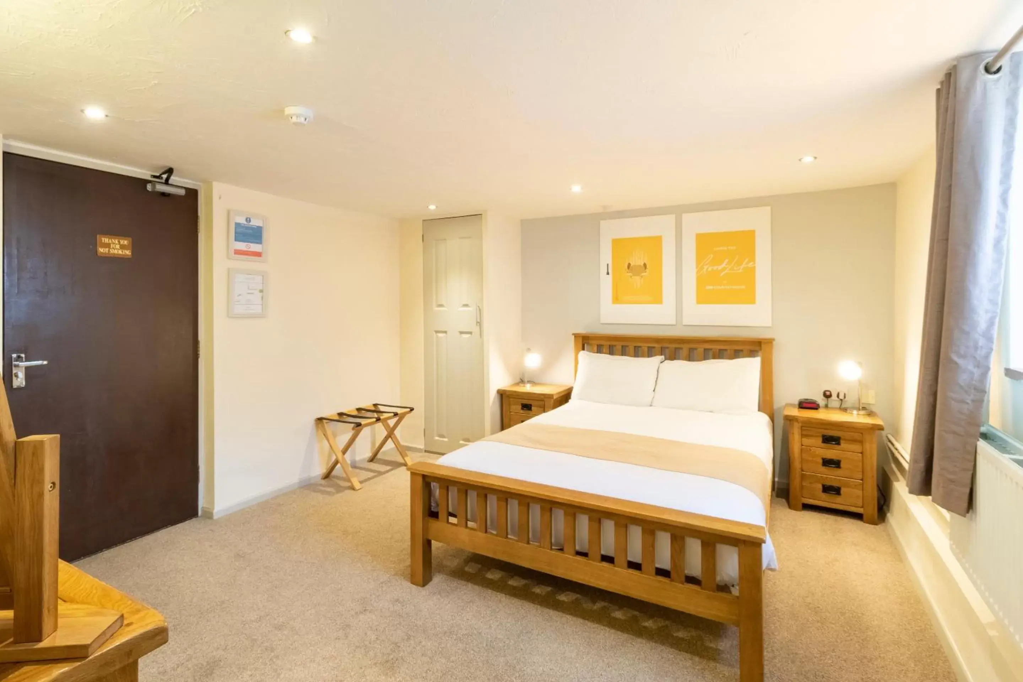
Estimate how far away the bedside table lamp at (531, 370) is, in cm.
459.4
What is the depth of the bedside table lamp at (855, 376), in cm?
336.9
